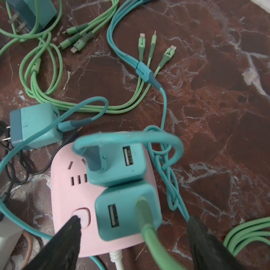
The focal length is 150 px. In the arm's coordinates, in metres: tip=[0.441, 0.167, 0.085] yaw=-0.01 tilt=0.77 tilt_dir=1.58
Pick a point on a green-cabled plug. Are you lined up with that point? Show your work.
Green-cabled plug: at (124, 201)
Where the gripper would land if lowered vertically: (130, 222)
Error right in the picture: about -0.004 m
Error up in the picture: about 0.012 m
Picture right, in the arm's axes = (cos(yaw), sin(yaw)) = (cos(-0.01), sin(-0.01)) = (1.000, -0.010)
Picture up, in the arm's axes = (-sin(yaw), cos(yaw)) = (0.010, 1.000)
Move = error right * picture right + error up * picture up = -0.004 * (1.000, -0.010) + 0.012 * (0.010, 1.000) = (-0.004, 0.012) m
New position = tip + move = (0.441, 0.167) + (-0.004, 0.012) = (0.437, 0.179) m
Distance to move = sqrt((-0.004)^2 + 0.012^2) = 0.013 m
Lined up (within 0.02 m)? 0.013 < 0.02, so yes
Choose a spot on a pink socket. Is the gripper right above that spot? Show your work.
Pink socket: at (61, 198)
Where the gripper would land if lowered vertically: (130, 222)
Error right in the picture: about -0.065 m
Error up in the picture: about 0.010 m
Picture right, in the arm's axes = (cos(yaw), sin(yaw)) = (cos(-0.01), sin(-0.01)) = (1.000, -0.010)
Picture up, in the arm's axes = (-sin(yaw), cos(yaw)) = (0.010, 1.000)
Move = error right * picture right + error up * picture up = -0.065 * (1.000, -0.010) + 0.010 * (0.010, 1.000) = (-0.065, 0.011) m
New position = tip + move = (0.441, 0.167) + (-0.065, 0.011) = (0.376, 0.178) m
Distance to move = sqrt((-0.065)^2 + 0.011^2) = 0.066 m
Lined up (within 0.02 m)? 0.066 >= 0.02, so no
